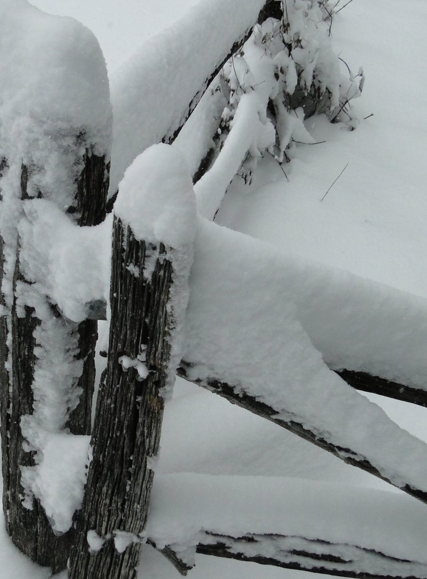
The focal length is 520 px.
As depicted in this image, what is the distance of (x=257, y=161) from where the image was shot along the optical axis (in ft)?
11.7

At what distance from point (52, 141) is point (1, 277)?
0.34 meters

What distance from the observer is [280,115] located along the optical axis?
3594mm

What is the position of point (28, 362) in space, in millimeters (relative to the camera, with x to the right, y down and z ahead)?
(-399, 158, 1102)

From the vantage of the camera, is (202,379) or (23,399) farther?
(23,399)

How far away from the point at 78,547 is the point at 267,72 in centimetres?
303

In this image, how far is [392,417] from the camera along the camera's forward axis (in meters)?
2.14

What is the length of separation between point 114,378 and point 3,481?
1.96 feet

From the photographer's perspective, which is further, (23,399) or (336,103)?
(336,103)

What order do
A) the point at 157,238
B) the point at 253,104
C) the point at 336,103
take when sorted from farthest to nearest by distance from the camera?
the point at 336,103, the point at 253,104, the point at 157,238

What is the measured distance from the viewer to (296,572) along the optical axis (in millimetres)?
1619

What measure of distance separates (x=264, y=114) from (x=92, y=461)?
2.63 metres

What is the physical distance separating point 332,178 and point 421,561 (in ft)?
8.59

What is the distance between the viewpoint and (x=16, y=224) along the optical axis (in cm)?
98

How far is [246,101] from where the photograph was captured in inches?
120

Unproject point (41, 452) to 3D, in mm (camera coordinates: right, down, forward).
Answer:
(-403, 384, 1194)

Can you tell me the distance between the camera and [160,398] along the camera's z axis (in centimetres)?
95

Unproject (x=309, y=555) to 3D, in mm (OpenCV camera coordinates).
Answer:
(227, 629, 1203)

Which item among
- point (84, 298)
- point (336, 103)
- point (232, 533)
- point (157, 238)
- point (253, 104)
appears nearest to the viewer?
point (157, 238)

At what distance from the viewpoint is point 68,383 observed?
3.71 feet

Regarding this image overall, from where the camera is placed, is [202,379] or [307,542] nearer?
[202,379]

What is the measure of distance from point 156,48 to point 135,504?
1240mm

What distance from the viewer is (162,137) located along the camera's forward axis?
1575mm
